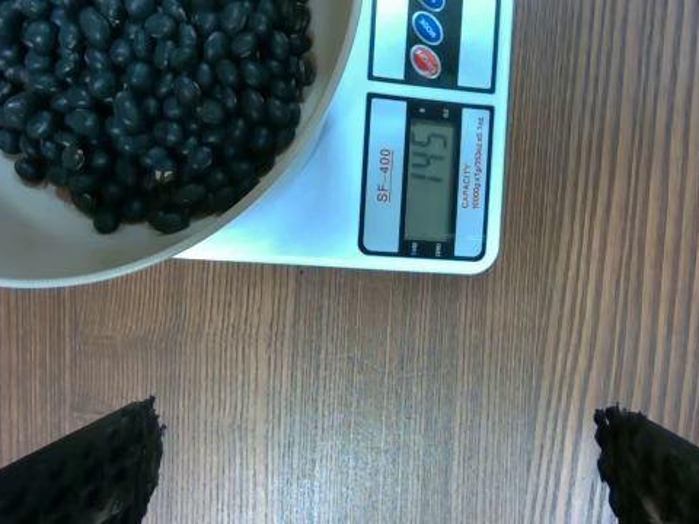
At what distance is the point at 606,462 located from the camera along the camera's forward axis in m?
0.095

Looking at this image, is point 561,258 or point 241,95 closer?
point 241,95

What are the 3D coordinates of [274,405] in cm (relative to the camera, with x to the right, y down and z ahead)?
(-3.4, 6.7, 22.4)

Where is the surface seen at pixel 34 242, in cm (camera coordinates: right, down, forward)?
(-9.9, -0.6, 15.8)

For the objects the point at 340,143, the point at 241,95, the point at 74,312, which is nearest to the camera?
the point at 241,95

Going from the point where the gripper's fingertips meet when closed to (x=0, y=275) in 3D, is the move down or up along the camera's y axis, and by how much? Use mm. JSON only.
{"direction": "up", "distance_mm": 31}

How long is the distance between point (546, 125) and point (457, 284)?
0.085 meters

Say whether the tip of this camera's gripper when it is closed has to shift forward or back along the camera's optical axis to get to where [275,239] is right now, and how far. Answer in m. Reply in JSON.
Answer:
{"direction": "forward", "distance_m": 0.104}

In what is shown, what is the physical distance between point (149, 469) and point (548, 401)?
0.598ft

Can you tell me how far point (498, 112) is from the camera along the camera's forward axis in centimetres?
19.9

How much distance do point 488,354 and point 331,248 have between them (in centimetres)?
9.0

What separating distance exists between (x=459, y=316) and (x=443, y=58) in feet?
0.375

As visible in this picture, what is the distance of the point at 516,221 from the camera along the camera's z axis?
215 mm

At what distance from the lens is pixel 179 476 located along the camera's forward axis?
0.748ft

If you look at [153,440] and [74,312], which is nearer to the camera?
[153,440]

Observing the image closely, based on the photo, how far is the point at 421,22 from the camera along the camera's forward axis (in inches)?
7.76

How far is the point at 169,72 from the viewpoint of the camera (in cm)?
16.6

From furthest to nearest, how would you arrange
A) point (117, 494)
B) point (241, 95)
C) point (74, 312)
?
point (74, 312) → point (241, 95) → point (117, 494)

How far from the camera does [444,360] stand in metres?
0.219

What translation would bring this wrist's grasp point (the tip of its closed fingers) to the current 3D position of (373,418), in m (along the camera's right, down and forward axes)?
(0.004, 0.040, 0.127)

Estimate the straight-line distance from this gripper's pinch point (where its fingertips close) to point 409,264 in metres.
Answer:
0.112

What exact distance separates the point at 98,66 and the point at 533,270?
0.626 feet

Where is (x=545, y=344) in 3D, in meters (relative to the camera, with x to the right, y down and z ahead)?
(0.093, 0.039, 0.216)

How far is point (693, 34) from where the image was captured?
0.681ft

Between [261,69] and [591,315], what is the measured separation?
178 mm

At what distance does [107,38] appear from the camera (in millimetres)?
165

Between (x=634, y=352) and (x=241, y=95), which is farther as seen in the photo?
(x=634, y=352)
